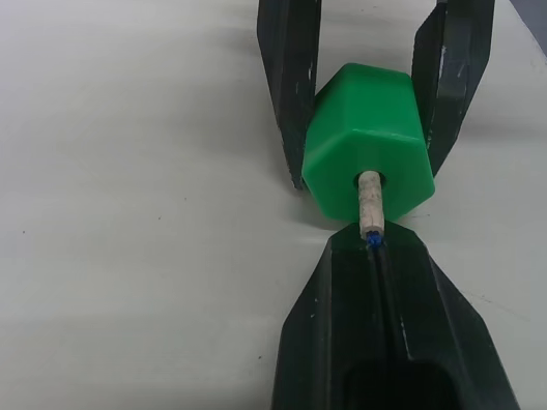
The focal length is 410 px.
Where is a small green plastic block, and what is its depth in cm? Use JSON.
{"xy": [365, 127], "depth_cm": 8.8}
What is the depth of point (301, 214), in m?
0.11
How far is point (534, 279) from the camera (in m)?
0.11
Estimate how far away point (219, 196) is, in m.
0.11
